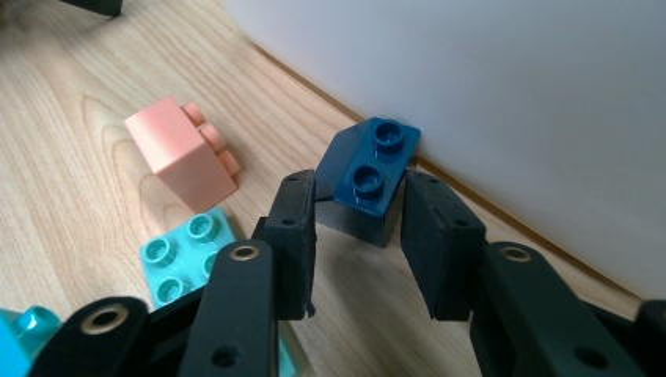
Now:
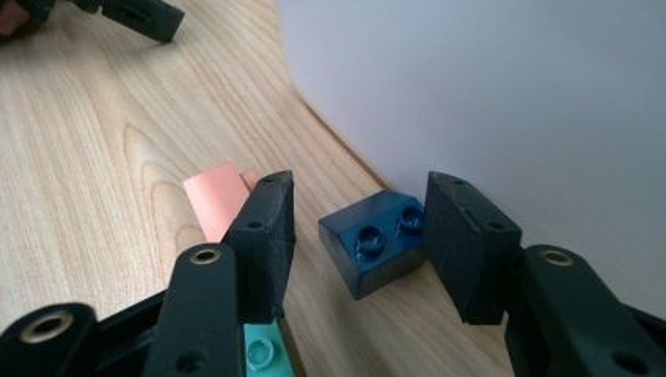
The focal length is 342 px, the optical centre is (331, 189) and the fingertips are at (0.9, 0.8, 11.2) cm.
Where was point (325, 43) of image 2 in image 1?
out of view
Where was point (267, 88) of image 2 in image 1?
[217, 39]
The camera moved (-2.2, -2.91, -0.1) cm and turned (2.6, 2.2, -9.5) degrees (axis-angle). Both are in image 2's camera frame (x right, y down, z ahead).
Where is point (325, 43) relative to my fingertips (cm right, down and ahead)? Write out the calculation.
In image 1: out of view, so can't triangulate
Estimated depth ≈ 12.9 cm
Right of the camera = (x - centre x) × depth / focal length = (325 - 331) × 12.9 / 342 = -0.2 cm
Down from the camera = (y - centre y) × depth / focal length = (43 - 189) × 12.9 / 342 = -5.5 cm
From the fingertips = (right, down, depth) - fingertips = (-0.2, -5.5, 12.9) - (0.9, 0.8, 11.2) = (-1.1, -6.3, 1.7) cm
If I closed now, would that point be between the fingertips? no
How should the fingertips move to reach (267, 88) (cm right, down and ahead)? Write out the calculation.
In image 1: (217, 39)
Lens distortion: small
Corrected for the turn = (217, 39) rotated by (-2.6, -2.2, 9.5) degrees = (230, 38)
Shift in y = 38 - 88 = -50 px
Pixels from centre = 38 - 189 = -151 px
Depth = (focal length × move down - pixels from centre × move ahead) / shift = (342 × (-2.91) - (-151) × (-0.1)) / (-50) = (-995.22 - 15.1) / (-50) = -1010.32 / (-50) = 20.2 cm
Right of the camera = (x - centre x) × depth / focal length = (267 - 331) × 20.2 / 342 = -3.8 cm
Down from the camera = (y - centre y) × depth / focal length = (88 - 189) × 20.2 / 342 = -6.0 cm
From the fingertips = (right, down, depth) - fingertips = (-3.8, -6.0, 20.2) - (0.9, 0.8, 11.2) = (-4.7, -6.8, 9.0) cm
If I closed now, would that point be between the fingertips? no
